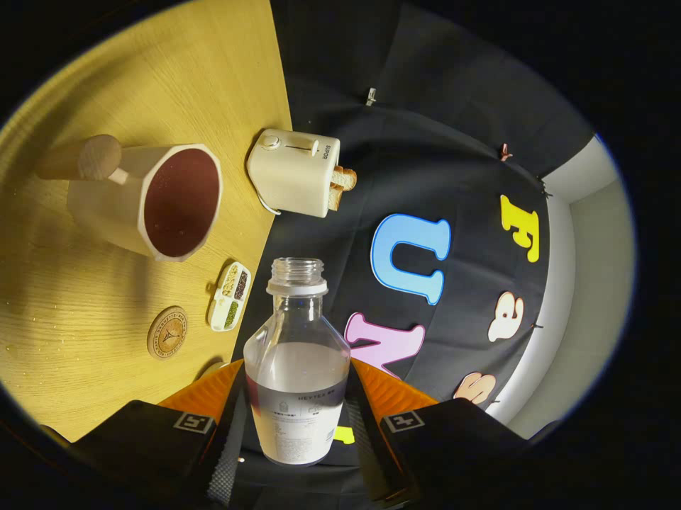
Along the viewing direction, how far away is pixel (452,114)? (Unit: centimetres) A rough figure will do.
82 cm.
Give the pixel coordinates of the bottle. (Use "n/a" if it's out of view.)
(296,368)
Give a pixel on a coaster, and its distance along the optical axis in centimetres. (Use "n/a" if it's out of view.)
(167,332), 21 cm
The toaster: more than 20 cm from the lens or not? True or false? (Use "n/a" if it's out of view.)
True.
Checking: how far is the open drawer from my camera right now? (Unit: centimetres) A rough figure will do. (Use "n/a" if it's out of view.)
n/a
